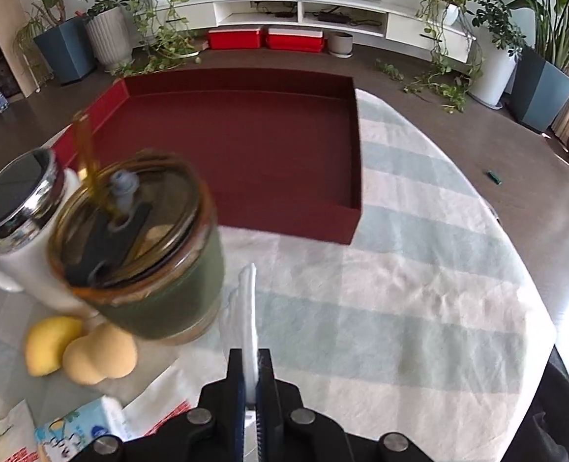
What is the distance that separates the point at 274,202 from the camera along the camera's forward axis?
0.22 meters

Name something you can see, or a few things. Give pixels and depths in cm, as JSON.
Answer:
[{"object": "red tray", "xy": [246, 147], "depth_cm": 32.0}]

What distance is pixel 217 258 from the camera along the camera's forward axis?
15.4cm

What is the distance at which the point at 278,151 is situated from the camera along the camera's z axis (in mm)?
315

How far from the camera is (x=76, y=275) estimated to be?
0.10 m

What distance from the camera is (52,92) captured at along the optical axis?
5.554 feet

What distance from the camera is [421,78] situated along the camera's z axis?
1.54m

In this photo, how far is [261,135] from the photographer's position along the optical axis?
1.092ft

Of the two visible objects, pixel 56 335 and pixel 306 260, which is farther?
pixel 306 260

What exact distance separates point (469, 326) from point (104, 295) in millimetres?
253

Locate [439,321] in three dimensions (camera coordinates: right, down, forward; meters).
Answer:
(0.124, 0.065, 0.208)

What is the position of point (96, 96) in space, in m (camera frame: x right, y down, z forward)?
(-1.106, -0.898, 1.474)

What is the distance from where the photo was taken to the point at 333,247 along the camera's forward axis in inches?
9.63

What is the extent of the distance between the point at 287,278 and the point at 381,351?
0.290 ft

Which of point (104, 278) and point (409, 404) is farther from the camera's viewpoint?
point (409, 404)

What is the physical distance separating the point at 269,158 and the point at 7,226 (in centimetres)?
24.5

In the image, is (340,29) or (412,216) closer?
(412,216)

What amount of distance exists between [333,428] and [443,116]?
1.60 meters
